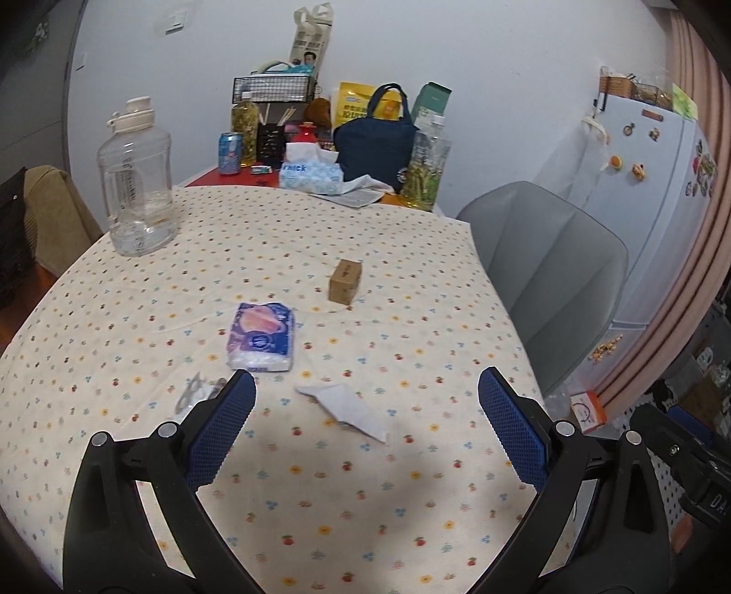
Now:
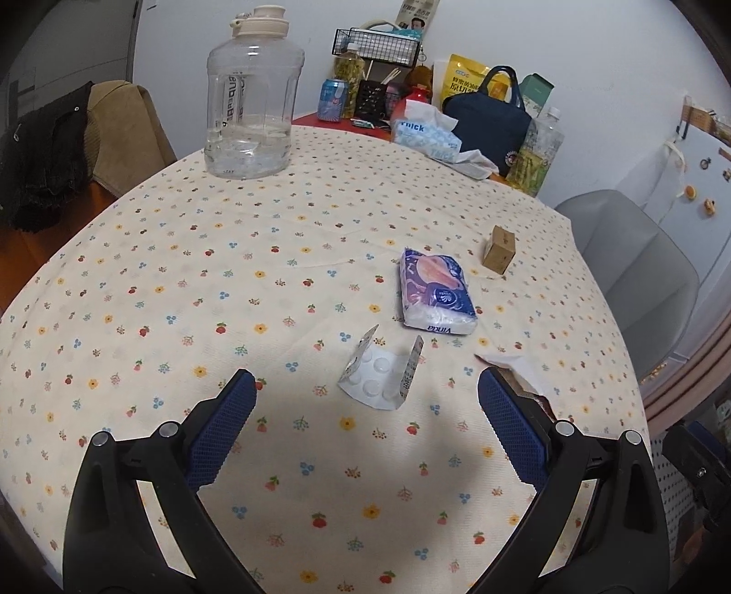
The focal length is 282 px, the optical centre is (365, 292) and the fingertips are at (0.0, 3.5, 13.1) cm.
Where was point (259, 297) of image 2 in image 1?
[138, 358]
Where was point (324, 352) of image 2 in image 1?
[173, 394]
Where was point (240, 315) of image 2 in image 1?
[125, 372]
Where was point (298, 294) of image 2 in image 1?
[162, 352]
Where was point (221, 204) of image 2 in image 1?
[121, 283]
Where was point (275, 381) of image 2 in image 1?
[143, 415]
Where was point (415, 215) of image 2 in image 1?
[272, 264]
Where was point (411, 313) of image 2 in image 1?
[231, 358]
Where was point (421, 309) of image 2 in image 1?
[239, 354]
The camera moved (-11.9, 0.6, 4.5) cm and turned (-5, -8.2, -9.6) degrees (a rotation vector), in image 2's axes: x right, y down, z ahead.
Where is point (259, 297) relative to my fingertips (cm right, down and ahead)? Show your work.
Same point in image 1: (138, 358)
Lens distortion: too large to triangulate
Estimated depth ≈ 18.7 cm
Right of the camera ≈ -7.4 cm
Down from the camera ≈ 0.4 cm
Offset = (right, down, depth) − fingertips = (-7.4, 0.4, 18.7) − (0.0, 3.5, 13.1) = (-7.4, -3.1, 5.6) cm
Between the fingers? no
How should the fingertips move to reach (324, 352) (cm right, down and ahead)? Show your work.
Same point in image 1: (173, 394)
Lens distortion: too large to triangulate
Estimated depth ≈ 16.8 cm
Right of the camera = (x − centre x) × depth ÷ focal length = (324 − 365) × 16.8 ÷ 282 = -2.4 cm
Down from the camera = (y − centre y) × depth ÷ focal length = (352 − 292) × 16.8 ÷ 282 = 3.6 cm
Offset = (right, down, depth) − fingertips = (-2.4, 3.6, 16.8) − (0.0, 3.5, 13.1) = (-2.4, 0.1, 3.7) cm
Between the fingers? no
